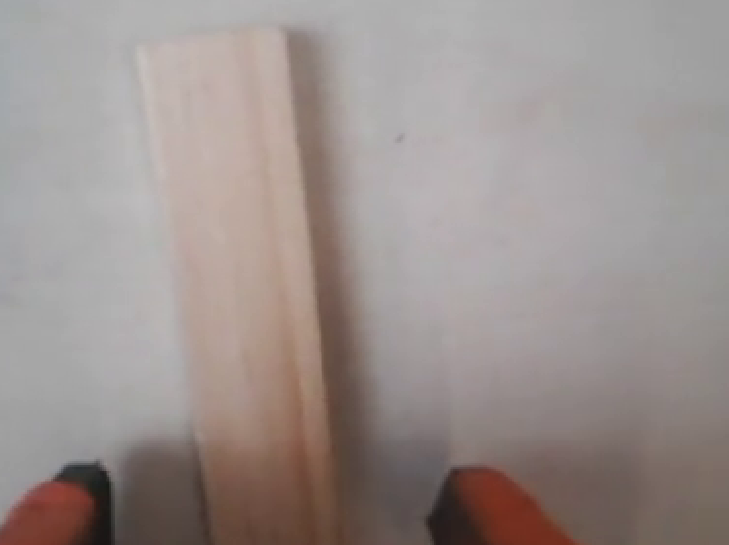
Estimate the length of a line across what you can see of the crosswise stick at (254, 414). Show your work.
True size ≈ 1.6 cm
Opposite edges: (196, 421), (324, 406)
Size in the image = √((324 − 196)² + (421 − 406)²) = 129 px
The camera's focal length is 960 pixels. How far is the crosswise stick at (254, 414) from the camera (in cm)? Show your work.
Depth = focal length × true size / size in the image = 960 × 1.6 / 129 = 11.9 cm
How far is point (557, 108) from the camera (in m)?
0.12
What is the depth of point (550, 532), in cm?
9.9
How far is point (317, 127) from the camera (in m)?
0.12
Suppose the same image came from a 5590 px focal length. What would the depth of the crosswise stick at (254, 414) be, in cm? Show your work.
Depth = focal length × true size / size in the image = 5590 × 1.6 / 129 = 69.3 cm
